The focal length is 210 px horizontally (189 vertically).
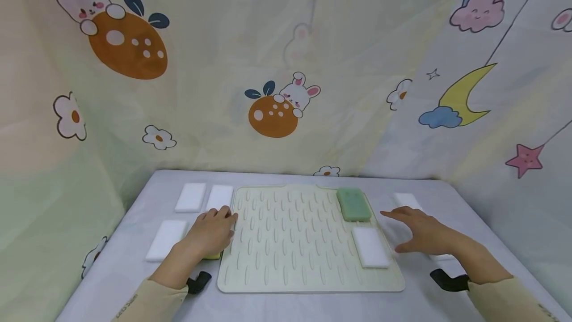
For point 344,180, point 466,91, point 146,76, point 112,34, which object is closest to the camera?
point 112,34

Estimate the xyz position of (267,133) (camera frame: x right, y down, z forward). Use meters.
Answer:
(-0.048, -0.086, 0.590)

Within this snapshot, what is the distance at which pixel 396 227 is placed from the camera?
0.561 metres

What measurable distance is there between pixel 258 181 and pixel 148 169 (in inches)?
12.97

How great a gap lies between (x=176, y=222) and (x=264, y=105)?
15.33 inches

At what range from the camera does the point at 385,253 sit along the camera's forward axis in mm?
494

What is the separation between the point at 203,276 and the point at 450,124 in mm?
734

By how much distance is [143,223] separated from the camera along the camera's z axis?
0.512 meters

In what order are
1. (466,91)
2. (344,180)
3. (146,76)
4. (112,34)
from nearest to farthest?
(112,34), (146,76), (466,91), (344,180)

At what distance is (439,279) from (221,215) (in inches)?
18.00

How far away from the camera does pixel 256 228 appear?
527 mm

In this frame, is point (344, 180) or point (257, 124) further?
point (344, 180)

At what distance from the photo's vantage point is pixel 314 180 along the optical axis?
0.692 m

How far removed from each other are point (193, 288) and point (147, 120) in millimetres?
447

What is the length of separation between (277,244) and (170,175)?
0.397m

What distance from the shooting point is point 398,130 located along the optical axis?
0.613 meters

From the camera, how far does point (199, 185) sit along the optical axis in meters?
0.615

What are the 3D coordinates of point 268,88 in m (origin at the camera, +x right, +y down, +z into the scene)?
(-0.040, -0.195, 0.508)

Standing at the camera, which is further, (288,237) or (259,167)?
(259,167)

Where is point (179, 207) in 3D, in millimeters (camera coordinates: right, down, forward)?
(-279, 138, 554)

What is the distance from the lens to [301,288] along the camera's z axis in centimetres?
43.0

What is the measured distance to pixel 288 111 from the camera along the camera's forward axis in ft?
1.762
